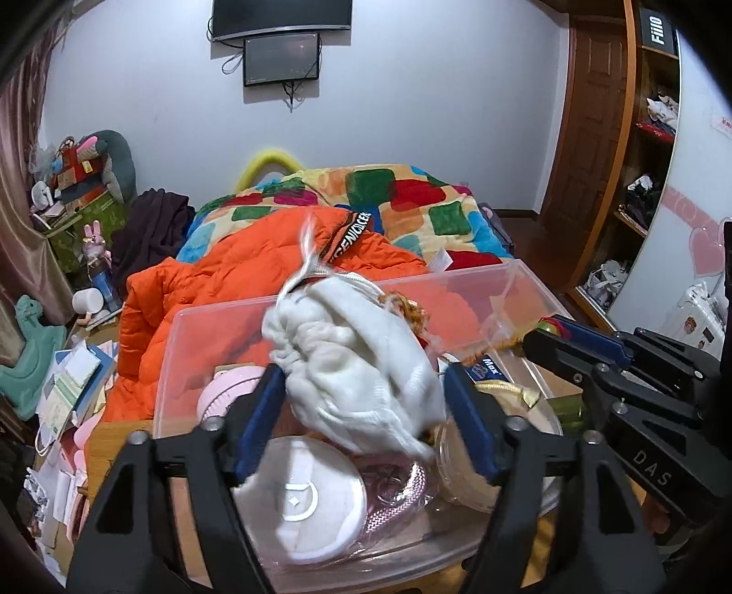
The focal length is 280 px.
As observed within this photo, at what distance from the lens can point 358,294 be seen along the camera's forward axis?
0.401ft

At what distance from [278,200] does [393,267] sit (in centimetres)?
56.3

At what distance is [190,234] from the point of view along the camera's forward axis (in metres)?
0.760

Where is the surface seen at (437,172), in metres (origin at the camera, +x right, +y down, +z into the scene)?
(0.488, -0.842, 1.747)

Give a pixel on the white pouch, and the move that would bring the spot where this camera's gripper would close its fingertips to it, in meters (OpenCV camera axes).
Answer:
(357, 360), offset (-0.003, -0.010, -0.026)

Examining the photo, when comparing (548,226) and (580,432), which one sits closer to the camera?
(580,432)

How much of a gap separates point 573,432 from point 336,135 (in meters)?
1.680

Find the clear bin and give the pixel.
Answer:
(525, 292)

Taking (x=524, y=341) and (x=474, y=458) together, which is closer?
(x=474, y=458)

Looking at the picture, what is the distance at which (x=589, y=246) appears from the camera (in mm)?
1095

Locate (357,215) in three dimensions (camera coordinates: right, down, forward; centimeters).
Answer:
(-1.3, -11.4, 38.9)

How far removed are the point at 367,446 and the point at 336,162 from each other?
5.536 feet

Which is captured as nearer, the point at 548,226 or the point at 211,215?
the point at 211,215

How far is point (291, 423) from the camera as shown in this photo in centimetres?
12.5

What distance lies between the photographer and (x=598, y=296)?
1137 millimetres

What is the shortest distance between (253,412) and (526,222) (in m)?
2.573

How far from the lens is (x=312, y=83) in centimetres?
118.5

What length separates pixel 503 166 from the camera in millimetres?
1818

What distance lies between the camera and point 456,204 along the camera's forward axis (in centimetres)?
67.5
